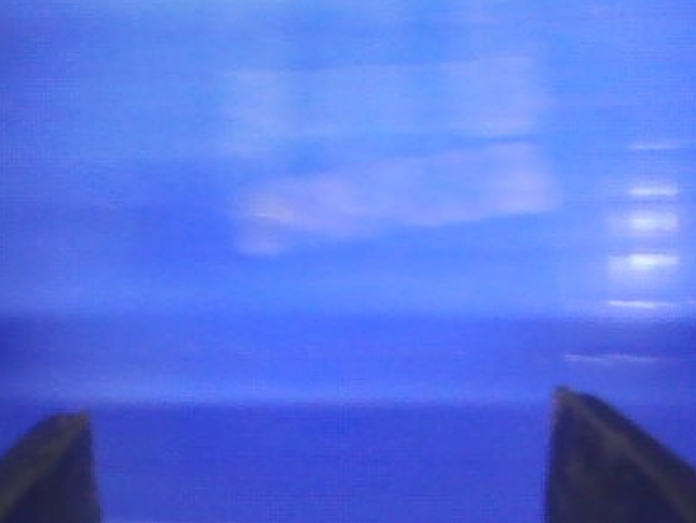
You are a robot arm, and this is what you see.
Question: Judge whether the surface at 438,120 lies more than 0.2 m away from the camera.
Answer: Yes

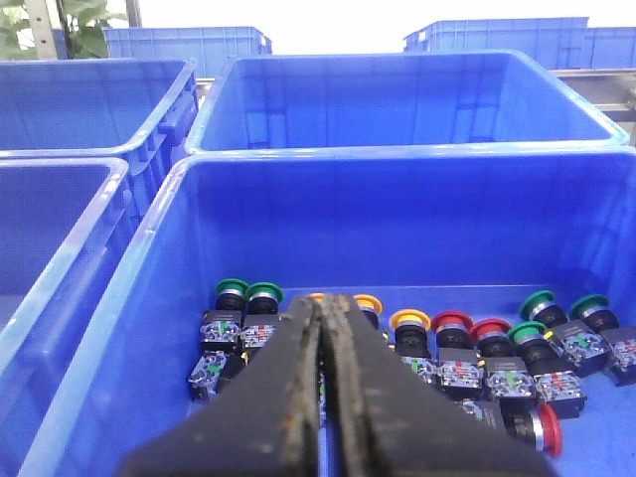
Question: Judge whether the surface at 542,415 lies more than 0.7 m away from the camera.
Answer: No

